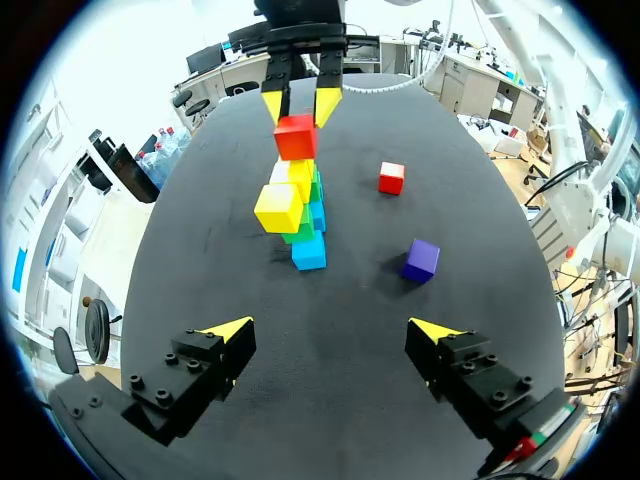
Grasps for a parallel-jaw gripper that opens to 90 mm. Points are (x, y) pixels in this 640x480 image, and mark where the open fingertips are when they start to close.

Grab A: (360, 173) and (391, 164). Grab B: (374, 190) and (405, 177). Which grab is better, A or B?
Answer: B

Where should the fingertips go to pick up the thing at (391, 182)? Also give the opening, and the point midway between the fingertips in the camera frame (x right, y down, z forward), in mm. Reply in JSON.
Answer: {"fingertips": [[372, 179], [409, 187]], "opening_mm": 52, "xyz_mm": [82, -83, 268]}

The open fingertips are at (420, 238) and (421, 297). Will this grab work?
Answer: Yes

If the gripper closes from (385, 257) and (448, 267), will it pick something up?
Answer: Yes

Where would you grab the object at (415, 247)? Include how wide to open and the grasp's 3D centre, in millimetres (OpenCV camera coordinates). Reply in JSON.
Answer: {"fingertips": [[395, 256], [439, 273]], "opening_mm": 52, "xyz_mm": [93, 22, 210]}

